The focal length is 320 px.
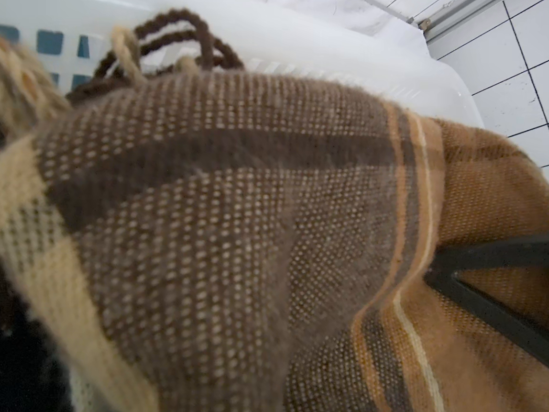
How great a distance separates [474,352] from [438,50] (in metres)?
0.620

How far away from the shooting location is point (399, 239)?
0.115 metres

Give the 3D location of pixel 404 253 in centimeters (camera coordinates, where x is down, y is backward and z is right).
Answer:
(1.5, -12.0, 4.2)

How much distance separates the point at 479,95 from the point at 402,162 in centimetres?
59.9

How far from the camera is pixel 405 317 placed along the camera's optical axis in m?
0.134

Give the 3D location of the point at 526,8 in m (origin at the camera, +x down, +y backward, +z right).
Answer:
(-0.284, -0.562, 0.373)

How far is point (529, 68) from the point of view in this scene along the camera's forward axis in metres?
0.567

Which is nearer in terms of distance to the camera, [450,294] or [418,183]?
[418,183]

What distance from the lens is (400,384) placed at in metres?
0.121

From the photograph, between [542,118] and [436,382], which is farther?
[542,118]

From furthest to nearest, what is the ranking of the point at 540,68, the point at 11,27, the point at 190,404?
1. the point at 540,68
2. the point at 11,27
3. the point at 190,404

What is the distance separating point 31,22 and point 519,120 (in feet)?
2.201

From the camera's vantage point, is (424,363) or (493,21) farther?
(493,21)

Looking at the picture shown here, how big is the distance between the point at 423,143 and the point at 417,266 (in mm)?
43

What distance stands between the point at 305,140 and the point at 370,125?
30 millimetres

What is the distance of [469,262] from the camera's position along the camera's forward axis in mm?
142

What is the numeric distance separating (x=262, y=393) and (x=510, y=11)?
0.705m

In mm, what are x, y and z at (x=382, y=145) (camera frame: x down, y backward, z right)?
(-17, -102, 30)

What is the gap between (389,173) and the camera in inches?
4.12

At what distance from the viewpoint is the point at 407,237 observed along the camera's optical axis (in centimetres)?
11.9

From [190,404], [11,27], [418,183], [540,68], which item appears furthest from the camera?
[540,68]

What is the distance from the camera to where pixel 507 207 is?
14.9 centimetres

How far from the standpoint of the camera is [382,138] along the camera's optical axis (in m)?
0.102
